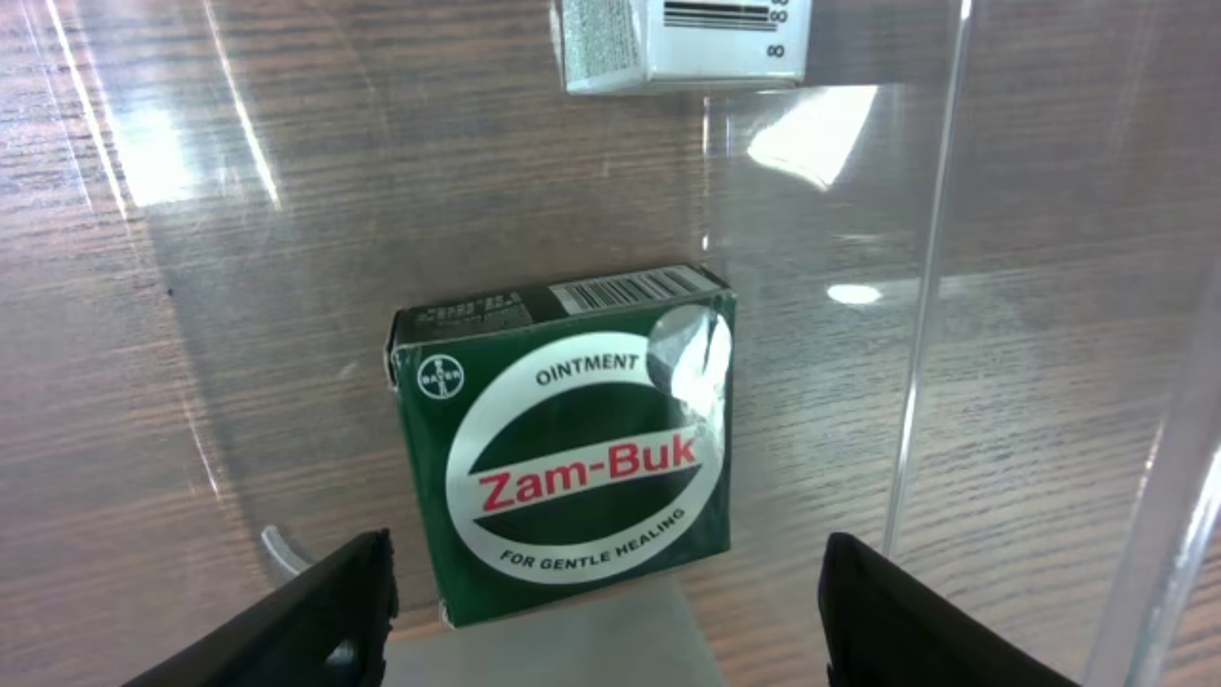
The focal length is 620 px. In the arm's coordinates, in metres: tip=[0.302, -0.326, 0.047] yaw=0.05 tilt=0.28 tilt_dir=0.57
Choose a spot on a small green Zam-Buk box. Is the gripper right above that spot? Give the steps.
Small green Zam-Buk box: pixel (561, 378)
Spot straight below the gripper: (576, 483)
Error right in the image ≈ -0.002 m
Error up in the image ≈ 0.021 m
Image right, in the arm's axes = (cos(yaw), sin(yaw)) = (cos(0.05), sin(0.05)) = (0.999, 0.050)
Image up, in the arm's axes = (-sin(yaw), cos(yaw)) = (-0.050, 0.999)
Move = error right * image right + error up * image up = -0.002 * (0.999, 0.050) + 0.021 * (-0.050, 0.999) = (-0.003, 0.021) m
Target = tip + move = (0.302, -0.326) + (-0.003, 0.021) = (0.299, -0.305) m
Distance to move = sqrt((-0.003)^2 + 0.021^2) = 0.021 m
Lined up (within 0.02 m)? 0.021 >= 0.02, so no
